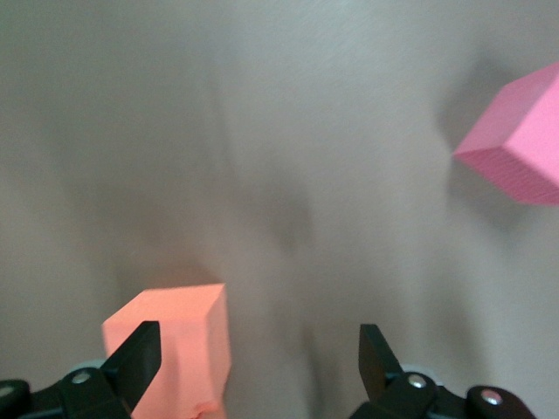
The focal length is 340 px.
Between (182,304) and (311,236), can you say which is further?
(311,236)

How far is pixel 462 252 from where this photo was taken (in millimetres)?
242

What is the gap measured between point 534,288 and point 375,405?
8.82 inches

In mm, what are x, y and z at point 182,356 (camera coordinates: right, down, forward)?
(-55, 78, 183)

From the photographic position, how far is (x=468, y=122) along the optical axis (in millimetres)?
235

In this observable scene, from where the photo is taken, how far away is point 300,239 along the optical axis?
9.54 inches

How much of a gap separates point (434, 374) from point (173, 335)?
0.192m

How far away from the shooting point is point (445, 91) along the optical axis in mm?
234

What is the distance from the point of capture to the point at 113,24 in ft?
0.762

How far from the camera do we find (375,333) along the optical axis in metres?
0.138

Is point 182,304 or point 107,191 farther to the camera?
point 107,191

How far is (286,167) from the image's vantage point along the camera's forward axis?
0.239 m

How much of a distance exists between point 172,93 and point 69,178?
9.6 cm

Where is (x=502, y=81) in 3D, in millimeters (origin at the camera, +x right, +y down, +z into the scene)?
(153, -92, 233)

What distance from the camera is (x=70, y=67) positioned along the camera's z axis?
0.770 feet

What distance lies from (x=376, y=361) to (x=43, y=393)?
11.0 cm

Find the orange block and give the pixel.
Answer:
(179, 335)

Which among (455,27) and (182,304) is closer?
(182,304)
